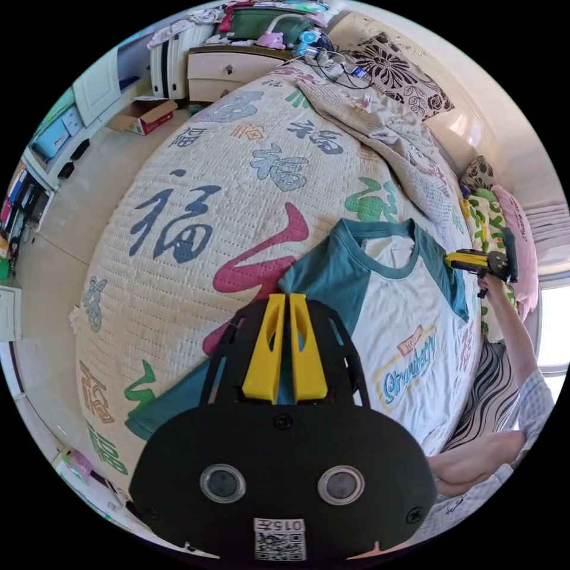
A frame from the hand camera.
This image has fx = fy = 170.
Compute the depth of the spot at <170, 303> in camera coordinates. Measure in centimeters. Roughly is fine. ~13 centimeters
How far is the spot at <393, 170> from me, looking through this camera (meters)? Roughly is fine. ~0.25 meters
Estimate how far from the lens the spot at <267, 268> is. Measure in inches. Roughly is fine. ~6 inches
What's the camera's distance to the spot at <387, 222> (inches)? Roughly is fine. ~8 inches
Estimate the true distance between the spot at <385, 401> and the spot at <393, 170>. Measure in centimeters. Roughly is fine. ~43 centimeters
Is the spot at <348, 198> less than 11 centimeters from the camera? no
